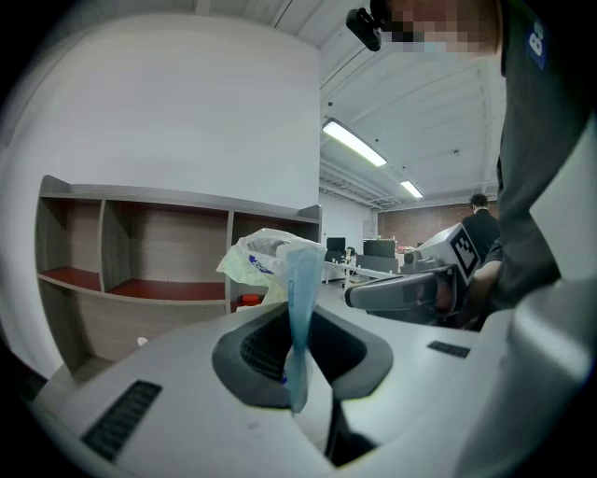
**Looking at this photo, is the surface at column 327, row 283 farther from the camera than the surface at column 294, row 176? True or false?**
true

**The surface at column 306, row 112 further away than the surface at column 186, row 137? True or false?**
true

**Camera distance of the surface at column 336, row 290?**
3.54 m

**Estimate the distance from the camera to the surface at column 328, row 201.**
4.43 m

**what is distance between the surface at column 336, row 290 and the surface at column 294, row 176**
3.59 m

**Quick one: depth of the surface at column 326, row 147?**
2.39 m

